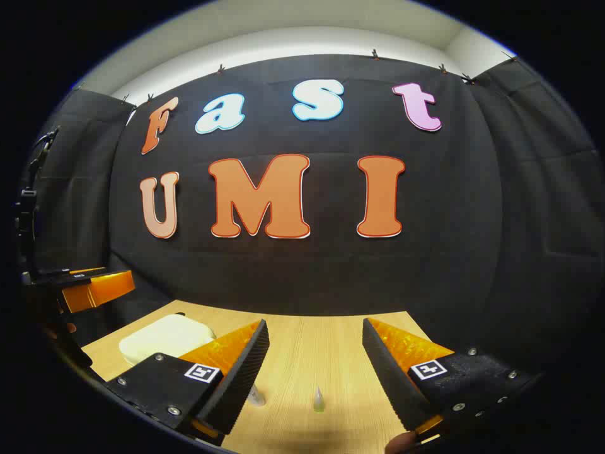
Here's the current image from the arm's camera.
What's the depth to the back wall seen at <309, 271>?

around 68.9 centimeters

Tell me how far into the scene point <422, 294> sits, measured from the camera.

around 67.0 centimeters

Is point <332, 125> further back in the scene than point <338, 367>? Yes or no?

yes

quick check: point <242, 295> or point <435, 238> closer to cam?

point <435, 238>

